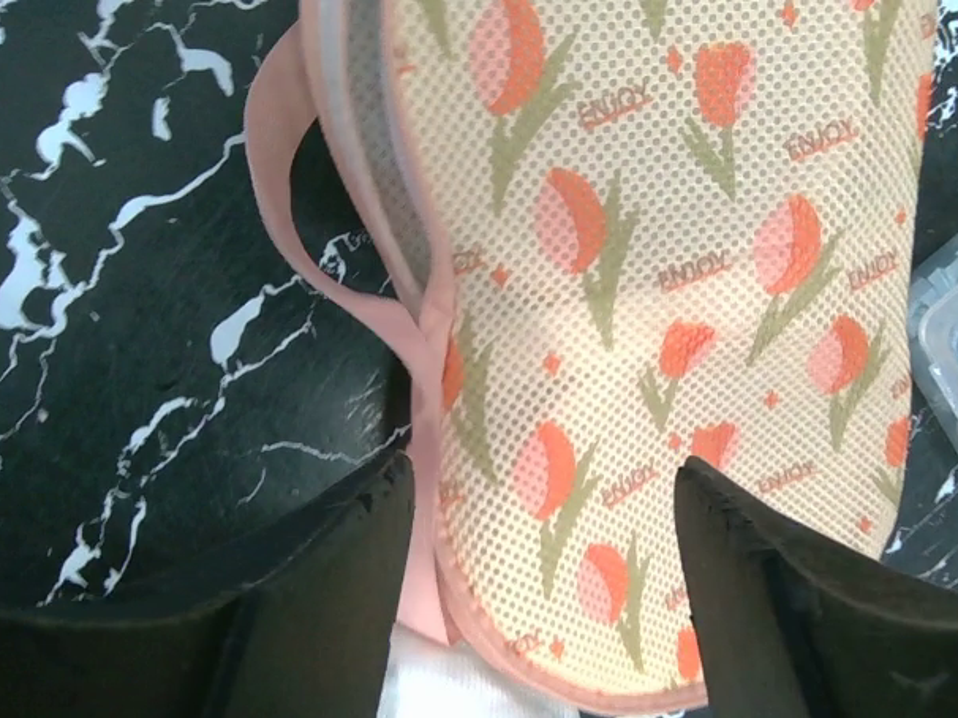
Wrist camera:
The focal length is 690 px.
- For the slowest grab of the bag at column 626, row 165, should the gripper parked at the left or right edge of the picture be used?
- Left
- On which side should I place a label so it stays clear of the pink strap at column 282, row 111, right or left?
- Right
